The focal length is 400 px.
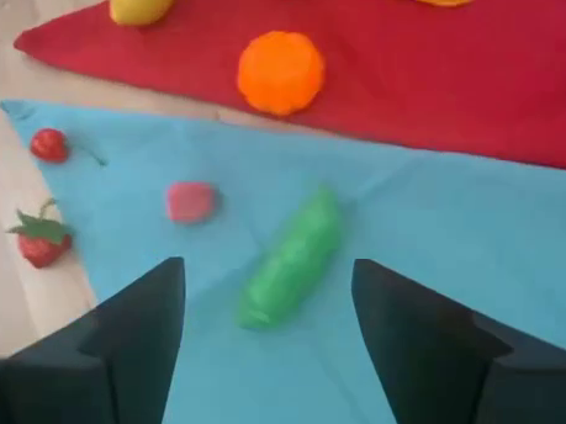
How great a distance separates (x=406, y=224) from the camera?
0.24 m

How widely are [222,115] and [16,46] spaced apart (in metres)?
0.19

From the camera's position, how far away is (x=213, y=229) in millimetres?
255

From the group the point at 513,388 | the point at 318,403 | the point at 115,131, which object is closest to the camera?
the point at 513,388

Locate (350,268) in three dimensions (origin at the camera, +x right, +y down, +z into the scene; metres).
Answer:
(0.039, 0.033, 0.239)

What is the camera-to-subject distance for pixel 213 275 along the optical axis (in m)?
0.25

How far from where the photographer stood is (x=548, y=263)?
0.23 meters

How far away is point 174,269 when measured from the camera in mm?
92

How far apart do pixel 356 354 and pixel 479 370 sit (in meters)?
0.17

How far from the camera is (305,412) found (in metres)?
0.23

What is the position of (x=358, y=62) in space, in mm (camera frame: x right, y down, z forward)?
(47, -95, 259)

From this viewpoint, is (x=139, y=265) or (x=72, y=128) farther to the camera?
(x=72, y=128)

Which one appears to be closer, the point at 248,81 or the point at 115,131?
the point at 248,81

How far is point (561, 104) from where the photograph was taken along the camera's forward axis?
237 millimetres

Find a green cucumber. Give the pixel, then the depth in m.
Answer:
[295,259], 0.222 m

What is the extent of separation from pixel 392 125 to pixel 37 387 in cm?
24.1

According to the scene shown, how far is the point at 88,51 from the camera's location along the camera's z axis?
0.29m

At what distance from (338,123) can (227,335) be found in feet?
0.48
